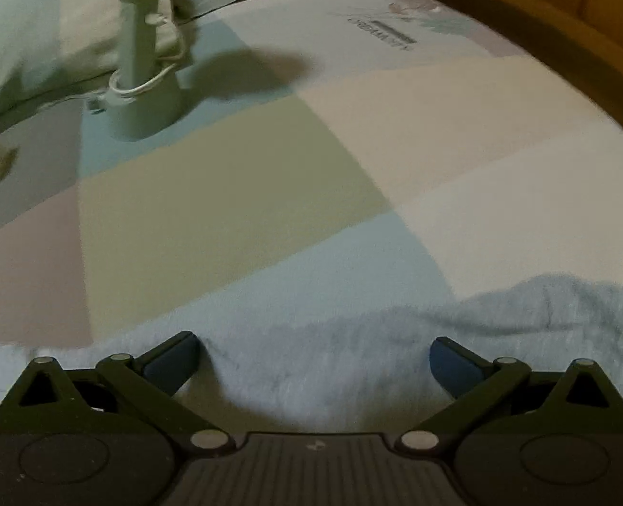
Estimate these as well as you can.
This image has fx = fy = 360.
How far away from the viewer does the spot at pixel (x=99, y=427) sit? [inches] 2.1 inches.
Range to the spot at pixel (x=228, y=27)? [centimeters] 35.1 centimeters.
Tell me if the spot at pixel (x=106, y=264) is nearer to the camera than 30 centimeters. Yes.
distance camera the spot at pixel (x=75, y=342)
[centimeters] 14.9 centimeters.
